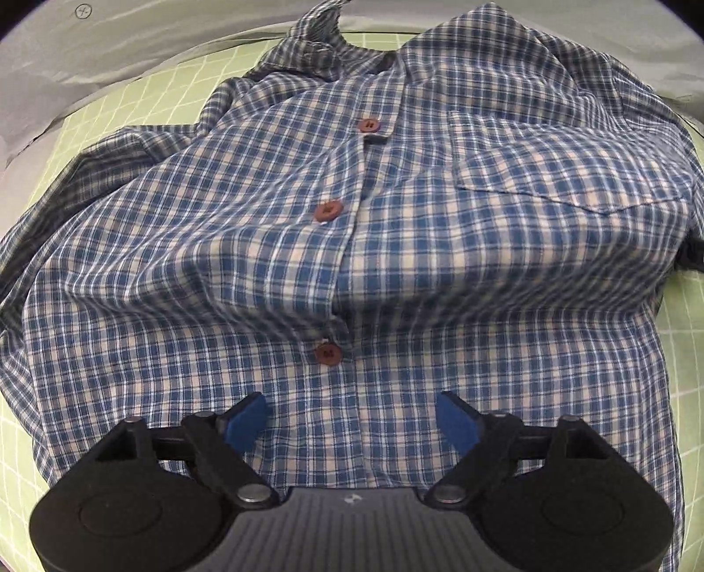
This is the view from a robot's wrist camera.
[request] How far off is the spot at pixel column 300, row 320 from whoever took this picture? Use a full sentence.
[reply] From the viewpoint of this photo, the spot at pixel column 300, row 320 is 5.6 in away.
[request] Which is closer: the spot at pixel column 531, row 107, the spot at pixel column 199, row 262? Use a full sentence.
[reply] The spot at pixel column 531, row 107 and the spot at pixel column 199, row 262 differ in depth, and the closer of them is the spot at pixel column 199, row 262.
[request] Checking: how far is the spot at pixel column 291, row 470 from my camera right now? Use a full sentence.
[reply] Relative to the camera, the spot at pixel column 291, row 470 sits at a depth of 5.4 in.
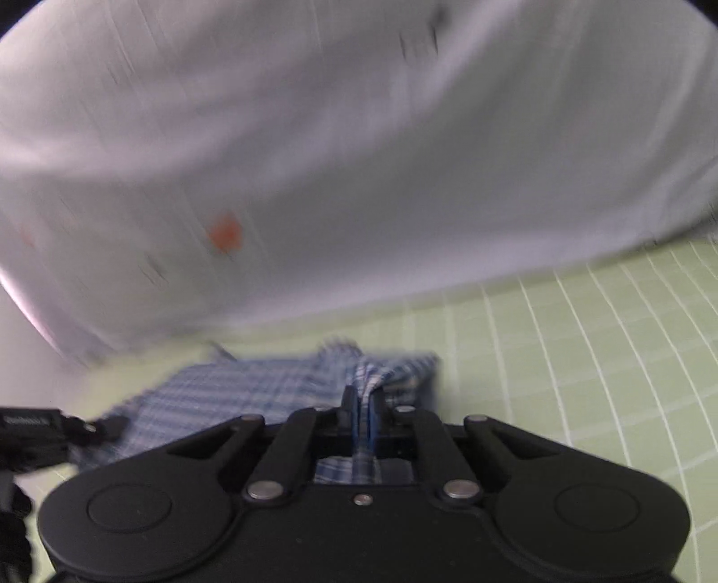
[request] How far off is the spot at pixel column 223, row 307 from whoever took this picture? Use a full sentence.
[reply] From the viewpoint of this photo, the spot at pixel column 223, row 307 is 16.2 in away.
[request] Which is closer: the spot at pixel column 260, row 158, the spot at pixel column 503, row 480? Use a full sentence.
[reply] The spot at pixel column 260, row 158 and the spot at pixel column 503, row 480 differ in depth, and the closer of them is the spot at pixel column 503, row 480.
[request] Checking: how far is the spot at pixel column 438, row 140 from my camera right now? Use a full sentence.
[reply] Relative to the camera, the spot at pixel column 438, row 140 sits at a depth of 9.5 in.
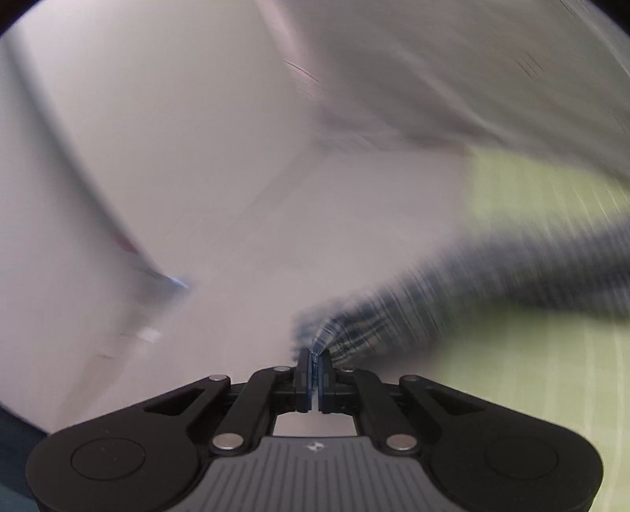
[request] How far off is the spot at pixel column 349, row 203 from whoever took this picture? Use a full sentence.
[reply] From the viewpoint of this photo, the spot at pixel column 349, row 203 is 14.0 in away.
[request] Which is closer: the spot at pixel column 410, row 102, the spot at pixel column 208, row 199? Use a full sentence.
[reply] The spot at pixel column 410, row 102 and the spot at pixel column 208, row 199 differ in depth, and the closer of them is the spot at pixel column 208, row 199.
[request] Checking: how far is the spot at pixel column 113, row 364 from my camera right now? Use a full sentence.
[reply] Relative to the camera, the spot at pixel column 113, row 364 sits at a depth of 10.8 in.
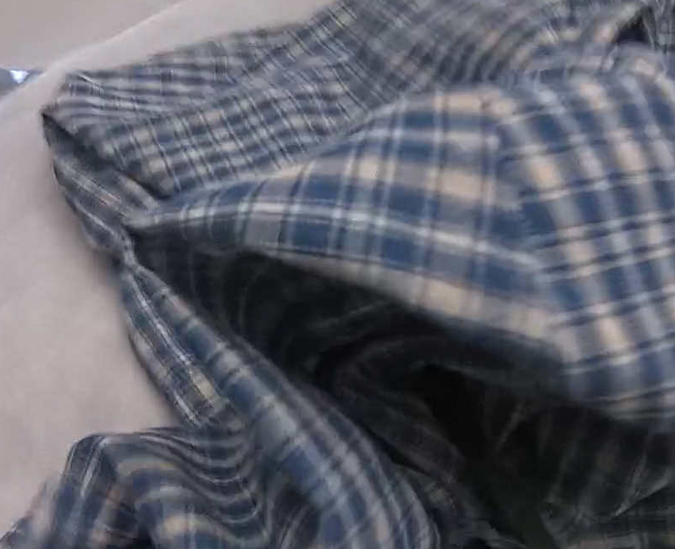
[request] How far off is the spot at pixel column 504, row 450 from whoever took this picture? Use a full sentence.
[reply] From the viewpoint of this photo, the spot at pixel column 504, row 450 is 6.0 in away.
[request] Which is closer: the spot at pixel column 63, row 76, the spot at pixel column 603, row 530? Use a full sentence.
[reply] The spot at pixel column 63, row 76 and the spot at pixel column 603, row 530 differ in depth, and the closer of them is the spot at pixel column 603, row 530.
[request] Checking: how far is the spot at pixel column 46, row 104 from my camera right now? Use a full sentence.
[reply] Relative to the camera, the spot at pixel column 46, row 104 sits at a depth of 9.9 in.
